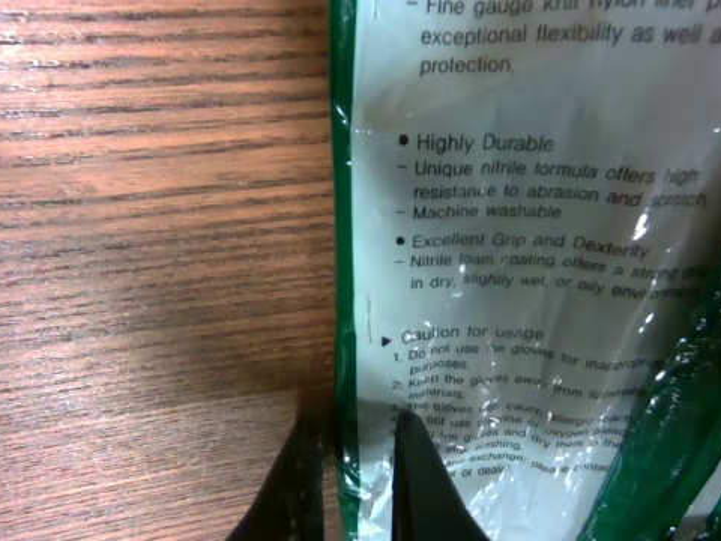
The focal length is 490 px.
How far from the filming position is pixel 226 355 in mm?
88

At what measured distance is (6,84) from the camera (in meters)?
0.06

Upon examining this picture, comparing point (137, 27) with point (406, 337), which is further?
point (406, 337)

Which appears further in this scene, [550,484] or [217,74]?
[550,484]

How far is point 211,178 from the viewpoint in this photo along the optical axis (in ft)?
0.24

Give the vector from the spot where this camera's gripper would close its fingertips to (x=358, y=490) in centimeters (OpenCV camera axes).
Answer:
(-0.1, 1.1, 0.4)

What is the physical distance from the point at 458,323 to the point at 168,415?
0.182ft

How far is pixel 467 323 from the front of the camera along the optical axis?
8.5 cm

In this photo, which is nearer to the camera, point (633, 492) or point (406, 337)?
point (406, 337)

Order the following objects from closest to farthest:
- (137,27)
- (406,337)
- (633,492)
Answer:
(137,27), (406,337), (633,492)

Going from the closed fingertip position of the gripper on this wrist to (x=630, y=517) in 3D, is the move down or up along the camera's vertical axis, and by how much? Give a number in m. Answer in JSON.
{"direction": "down", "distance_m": 0.023}

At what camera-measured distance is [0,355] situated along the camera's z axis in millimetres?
79

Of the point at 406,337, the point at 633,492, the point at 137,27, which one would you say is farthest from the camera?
the point at 633,492

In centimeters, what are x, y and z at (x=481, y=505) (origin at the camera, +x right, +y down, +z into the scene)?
(2.6, 5.1, 10.4)

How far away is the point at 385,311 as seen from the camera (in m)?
0.08

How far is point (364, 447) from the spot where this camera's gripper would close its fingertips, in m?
0.001

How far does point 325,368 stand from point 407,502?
1.32 inches

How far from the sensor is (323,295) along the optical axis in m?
0.09

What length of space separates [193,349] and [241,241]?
22 millimetres

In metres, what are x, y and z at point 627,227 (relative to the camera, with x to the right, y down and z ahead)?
(0.044, -0.007, 0.079)

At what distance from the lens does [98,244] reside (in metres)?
0.07

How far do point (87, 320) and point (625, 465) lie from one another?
109 millimetres

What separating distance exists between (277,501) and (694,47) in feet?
0.28

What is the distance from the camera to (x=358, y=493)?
10.0 centimetres

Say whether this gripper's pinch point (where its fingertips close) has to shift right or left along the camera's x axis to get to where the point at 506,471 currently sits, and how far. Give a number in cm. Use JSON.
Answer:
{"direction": "right", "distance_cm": 3.0}

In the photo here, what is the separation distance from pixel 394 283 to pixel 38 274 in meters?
0.06

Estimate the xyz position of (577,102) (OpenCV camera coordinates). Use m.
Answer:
(0.032, -0.025, 0.071)
